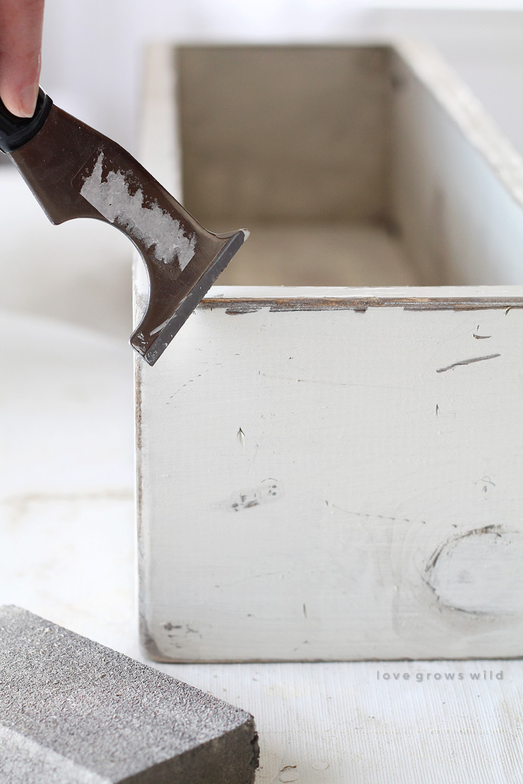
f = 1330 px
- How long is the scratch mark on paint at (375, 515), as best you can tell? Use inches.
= 1.5
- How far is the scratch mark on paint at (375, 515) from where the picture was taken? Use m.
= 0.509
